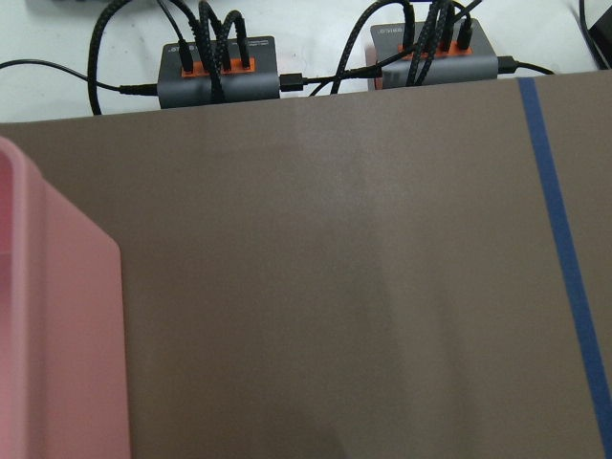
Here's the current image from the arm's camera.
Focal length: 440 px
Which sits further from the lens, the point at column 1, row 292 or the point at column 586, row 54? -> The point at column 586, row 54
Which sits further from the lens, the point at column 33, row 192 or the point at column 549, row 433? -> The point at column 549, row 433
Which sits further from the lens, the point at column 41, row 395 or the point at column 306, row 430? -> The point at column 306, row 430
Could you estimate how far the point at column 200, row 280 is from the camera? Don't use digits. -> Twenty-three centimetres
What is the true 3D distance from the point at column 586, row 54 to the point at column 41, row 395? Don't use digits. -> Forty-eight centimetres
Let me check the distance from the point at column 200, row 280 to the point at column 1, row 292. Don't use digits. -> Ten centimetres
